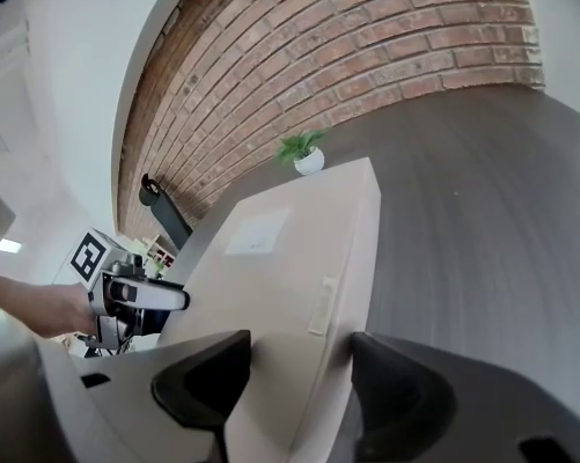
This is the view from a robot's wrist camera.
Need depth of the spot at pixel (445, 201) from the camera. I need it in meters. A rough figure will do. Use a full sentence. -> The spot at pixel (445, 201) is at a depth of 0.15 meters.
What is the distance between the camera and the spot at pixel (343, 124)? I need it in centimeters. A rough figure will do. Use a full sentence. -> The spot at pixel (343, 124) lies at roughly 50 centimeters from the camera.
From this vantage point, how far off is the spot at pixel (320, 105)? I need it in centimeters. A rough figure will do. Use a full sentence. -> From the viewpoint of this photo, the spot at pixel (320, 105) is 50 centimeters away.
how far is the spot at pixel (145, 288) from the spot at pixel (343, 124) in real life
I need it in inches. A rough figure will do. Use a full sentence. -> The distance separating the spot at pixel (343, 124) and the spot at pixel (145, 288) is roughly 25 inches.
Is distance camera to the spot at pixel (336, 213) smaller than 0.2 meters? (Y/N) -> Y
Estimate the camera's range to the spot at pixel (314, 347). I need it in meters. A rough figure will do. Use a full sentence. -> From where the picture was taken, the spot at pixel (314, 347) is about 0.08 meters away.
